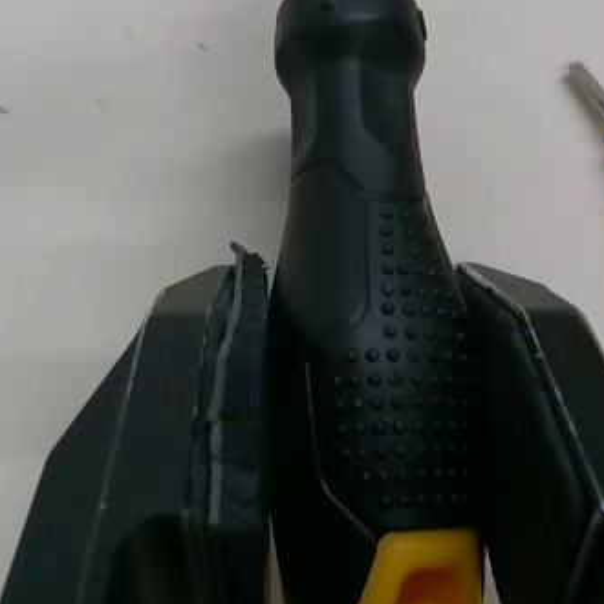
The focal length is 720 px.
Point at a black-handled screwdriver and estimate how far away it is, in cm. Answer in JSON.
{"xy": [374, 363], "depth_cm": 7.3}
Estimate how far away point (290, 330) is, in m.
0.08
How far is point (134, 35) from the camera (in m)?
0.13
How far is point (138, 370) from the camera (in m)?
0.07
